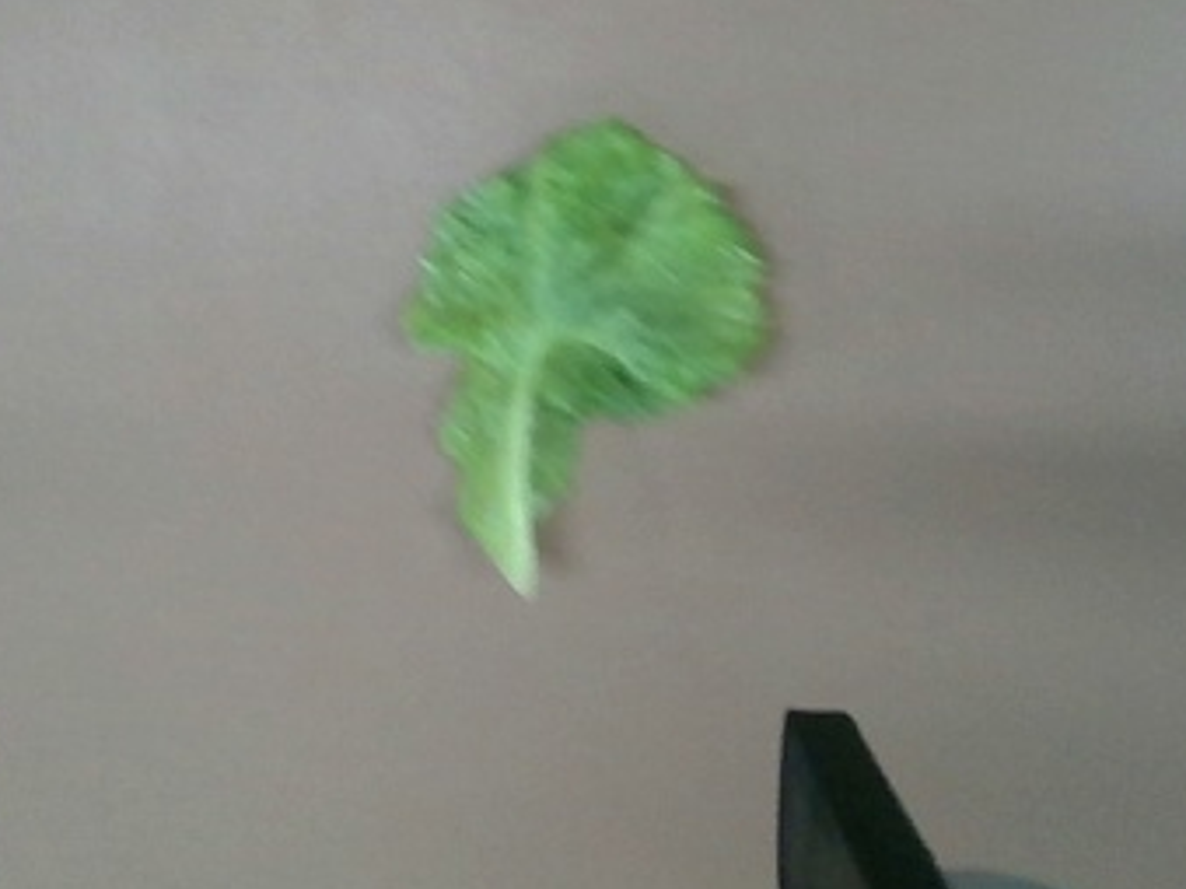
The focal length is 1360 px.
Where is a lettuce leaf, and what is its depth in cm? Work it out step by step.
Pixel: (593, 299)
Edges: (442, 449), (704, 178)
Size in pixels = √((704 - 442)² + (449 - 178)²) = 377 px
Real size ≈ 14.4 cm
Depth = focal length × real size / size in pixels = 1360 × 14.4 / 377 = 51.9 cm
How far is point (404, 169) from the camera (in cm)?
52.4
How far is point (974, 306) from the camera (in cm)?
49.0
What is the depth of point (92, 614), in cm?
56.0
